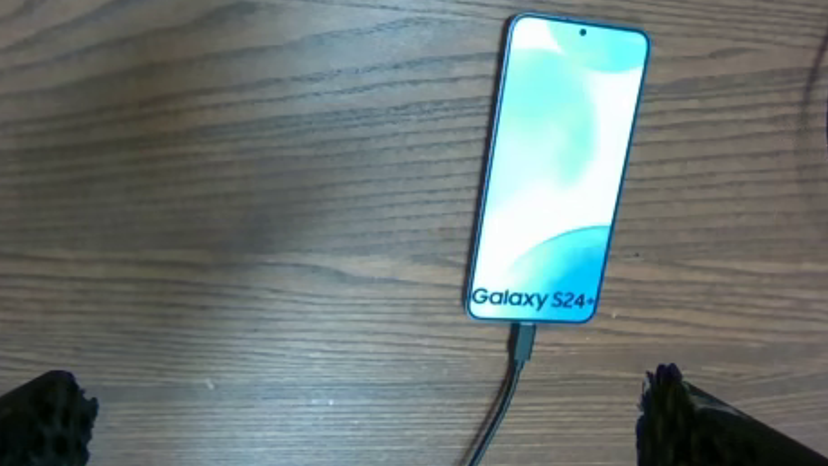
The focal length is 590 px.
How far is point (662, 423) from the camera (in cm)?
9.3
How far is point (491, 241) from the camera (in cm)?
30.5
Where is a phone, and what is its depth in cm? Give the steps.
Pixel: (572, 76)
Endpoints: (531, 320), (581, 22)
Span in pixels = sqrt((581 - 531)^2 + (320 - 22)^2) = 302 px
Actual span ≈ 15.6 cm
Distance from the camera = focal length * actual span / span in pixels = 590 * 15.6 / 302 = 30.5 cm
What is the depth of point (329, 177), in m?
0.291
